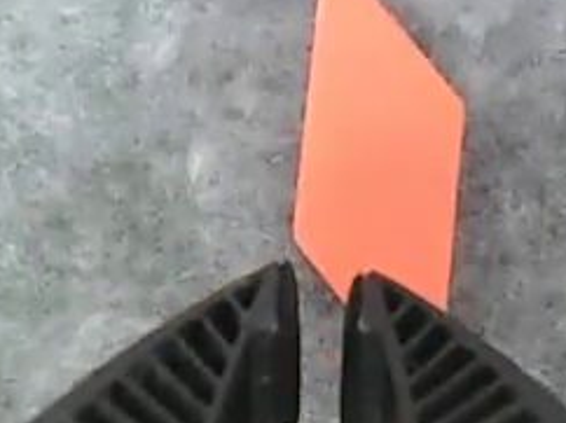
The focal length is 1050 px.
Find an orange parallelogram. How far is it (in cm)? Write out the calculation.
Position in the image: (382, 132)
Opposite edges: (304, 119), (460, 133)
Apparent span = √((460 − 304)² + (133 − 119)²) = 157 px
Physical span ≈ 2.5 cm
Distance from the camera = focal length × physical span / apparent span = 1050 × 2.5 / 157 = 16.7 cm
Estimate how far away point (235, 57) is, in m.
0.175
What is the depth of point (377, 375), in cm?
12.2
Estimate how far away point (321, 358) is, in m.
0.170
